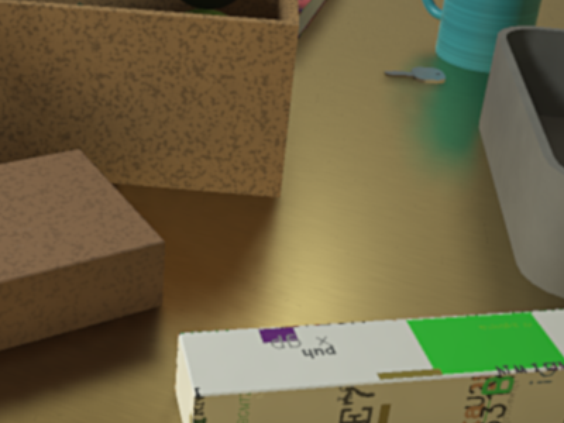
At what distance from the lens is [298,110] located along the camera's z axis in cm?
78.5

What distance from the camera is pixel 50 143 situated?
0.64 metres

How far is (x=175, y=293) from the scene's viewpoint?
558 mm

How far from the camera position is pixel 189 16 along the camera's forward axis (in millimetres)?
602

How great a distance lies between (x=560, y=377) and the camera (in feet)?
1.57

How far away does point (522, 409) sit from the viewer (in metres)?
0.48

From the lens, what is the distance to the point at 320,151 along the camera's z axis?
0.73m

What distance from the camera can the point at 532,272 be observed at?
23.74 inches

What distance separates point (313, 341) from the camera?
475 millimetres

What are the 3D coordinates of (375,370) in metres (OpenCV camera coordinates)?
(0.042, 0.072, 0.462)
